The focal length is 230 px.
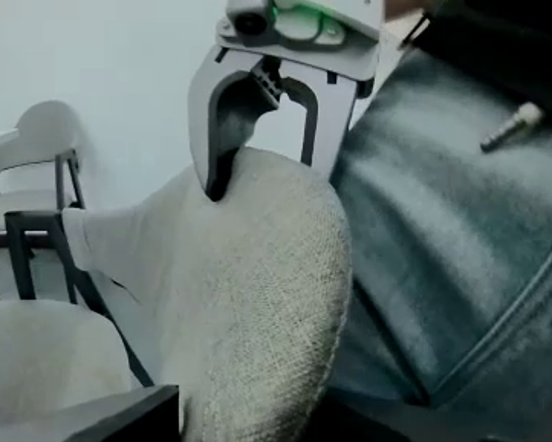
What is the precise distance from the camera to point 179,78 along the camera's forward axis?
913 millimetres

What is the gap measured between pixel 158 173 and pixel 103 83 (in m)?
0.491

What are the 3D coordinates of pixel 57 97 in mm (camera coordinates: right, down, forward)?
(-908, -611, 704)

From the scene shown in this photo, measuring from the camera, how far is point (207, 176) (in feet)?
0.526

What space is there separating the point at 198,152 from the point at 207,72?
58mm

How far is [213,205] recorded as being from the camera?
0.167m

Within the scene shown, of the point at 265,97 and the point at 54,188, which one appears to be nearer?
the point at 265,97

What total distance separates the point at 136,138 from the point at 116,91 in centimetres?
23.2

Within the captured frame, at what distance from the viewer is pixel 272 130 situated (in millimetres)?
1195

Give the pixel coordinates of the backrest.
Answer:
(257, 303)

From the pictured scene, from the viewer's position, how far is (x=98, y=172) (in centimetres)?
91.8

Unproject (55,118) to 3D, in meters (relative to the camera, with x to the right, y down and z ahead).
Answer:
(-0.886, -0.493, 0.689)

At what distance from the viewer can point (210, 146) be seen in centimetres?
15.5

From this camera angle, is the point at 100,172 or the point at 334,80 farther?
the point at 100,172

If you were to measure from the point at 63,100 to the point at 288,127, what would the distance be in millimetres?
1084

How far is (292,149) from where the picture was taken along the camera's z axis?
4.223 feet

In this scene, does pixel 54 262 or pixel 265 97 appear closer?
pixel 265 97

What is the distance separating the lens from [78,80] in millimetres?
722
